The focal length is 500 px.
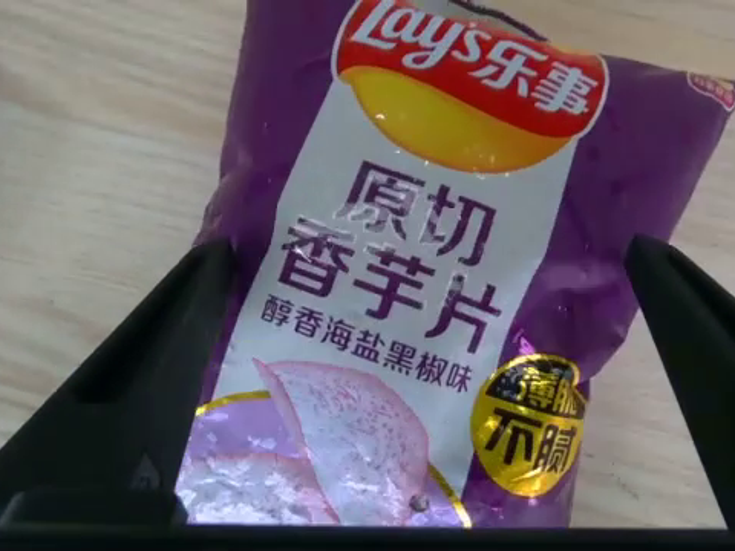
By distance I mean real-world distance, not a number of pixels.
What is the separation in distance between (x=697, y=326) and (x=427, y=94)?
8.6 cm

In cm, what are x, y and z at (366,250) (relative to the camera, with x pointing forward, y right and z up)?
(12.3, 0.0, 0.6)

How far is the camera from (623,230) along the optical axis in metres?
0.130

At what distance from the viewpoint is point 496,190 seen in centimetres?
12.8

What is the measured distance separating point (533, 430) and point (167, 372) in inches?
3.33

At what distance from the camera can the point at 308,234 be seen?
0.407 feet

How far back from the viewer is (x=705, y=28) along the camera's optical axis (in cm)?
19.6

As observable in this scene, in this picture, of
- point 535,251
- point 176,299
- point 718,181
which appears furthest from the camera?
point 718,181

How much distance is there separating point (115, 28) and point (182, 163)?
6.3 centimetres

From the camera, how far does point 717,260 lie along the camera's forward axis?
18.7cm

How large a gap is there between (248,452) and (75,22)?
0.621 ft

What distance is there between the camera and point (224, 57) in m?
0.202

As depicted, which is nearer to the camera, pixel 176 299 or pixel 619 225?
pixel 176 299

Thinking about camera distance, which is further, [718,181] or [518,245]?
[718,181]

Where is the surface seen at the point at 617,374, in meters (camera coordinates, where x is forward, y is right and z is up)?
(0.184, 0.095, -0.038)

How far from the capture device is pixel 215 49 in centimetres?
20.3

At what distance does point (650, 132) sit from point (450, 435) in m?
0.099

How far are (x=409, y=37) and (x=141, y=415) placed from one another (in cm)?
11.4

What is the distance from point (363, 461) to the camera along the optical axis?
122 mm

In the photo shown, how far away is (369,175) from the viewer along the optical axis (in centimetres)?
12.7

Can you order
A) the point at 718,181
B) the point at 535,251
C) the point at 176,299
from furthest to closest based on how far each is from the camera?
the point at 718,181 > the point at 535,251 > the point at 176,299

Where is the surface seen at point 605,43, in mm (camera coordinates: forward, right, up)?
(197, 97, 95)

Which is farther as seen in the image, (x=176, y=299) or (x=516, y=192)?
(x=516, y=192)
